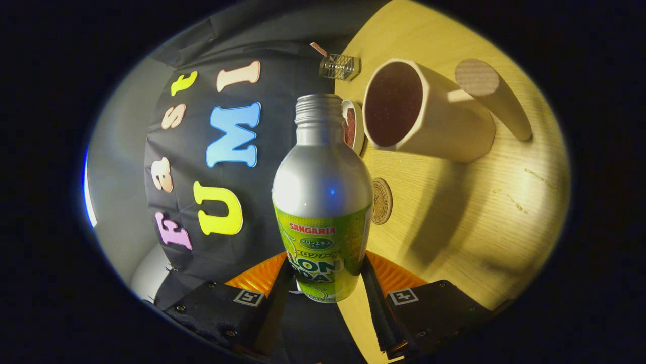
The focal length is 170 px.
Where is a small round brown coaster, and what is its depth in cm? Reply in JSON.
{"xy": [382, 209], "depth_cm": 30.8}
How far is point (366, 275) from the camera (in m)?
0.11
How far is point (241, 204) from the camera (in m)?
0.72
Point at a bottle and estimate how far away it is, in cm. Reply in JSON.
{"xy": [321, 191], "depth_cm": 8.0}
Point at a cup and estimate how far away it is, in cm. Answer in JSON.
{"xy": [456, 137], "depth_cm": 8.5}
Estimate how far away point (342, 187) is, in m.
0.08
